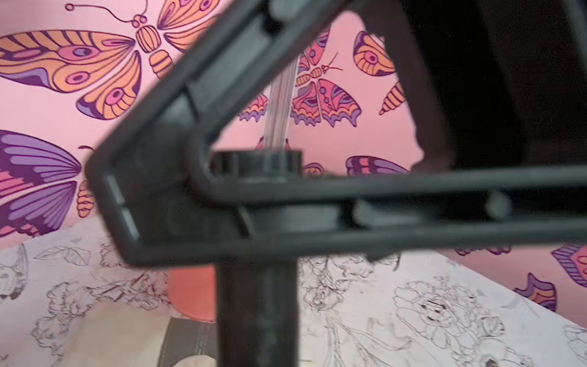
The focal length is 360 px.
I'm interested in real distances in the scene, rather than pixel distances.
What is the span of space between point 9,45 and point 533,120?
48.8 centimetres

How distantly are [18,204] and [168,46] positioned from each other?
0.950 ft

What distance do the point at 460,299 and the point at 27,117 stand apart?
59.9cm

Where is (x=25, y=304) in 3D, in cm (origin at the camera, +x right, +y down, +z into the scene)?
(-29.1, 12.2, 35.9)

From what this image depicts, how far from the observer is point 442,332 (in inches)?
18.01

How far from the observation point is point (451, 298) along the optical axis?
0.515m

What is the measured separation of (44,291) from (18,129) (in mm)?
184

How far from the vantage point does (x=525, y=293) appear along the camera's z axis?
1.950 feet

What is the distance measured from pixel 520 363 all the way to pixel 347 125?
42.5 cm

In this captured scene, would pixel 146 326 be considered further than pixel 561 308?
No

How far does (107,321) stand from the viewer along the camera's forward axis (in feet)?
1.163

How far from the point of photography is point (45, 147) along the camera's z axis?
43.6 centimetres

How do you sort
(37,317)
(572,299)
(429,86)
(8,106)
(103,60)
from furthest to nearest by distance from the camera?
(572,299) → (103,60) → (8,106) → (37,317) → (429,86)

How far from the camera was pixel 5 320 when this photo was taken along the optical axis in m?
0.337

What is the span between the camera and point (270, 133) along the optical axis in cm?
78.3

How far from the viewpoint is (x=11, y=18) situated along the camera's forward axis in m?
0.368

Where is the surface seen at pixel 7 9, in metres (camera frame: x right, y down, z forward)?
(-0.304, -0.173, 0.363)

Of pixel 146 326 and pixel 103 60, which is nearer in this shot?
pixel 146 326

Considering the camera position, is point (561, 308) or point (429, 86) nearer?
point (429, 86)

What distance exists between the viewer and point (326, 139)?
2.420 ft

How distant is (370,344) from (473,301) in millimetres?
186

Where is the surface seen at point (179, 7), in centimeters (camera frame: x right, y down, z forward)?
(-16.9, -23.8, 52.5)

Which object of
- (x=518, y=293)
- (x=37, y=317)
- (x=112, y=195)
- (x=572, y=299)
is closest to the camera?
(x=112, y=195)
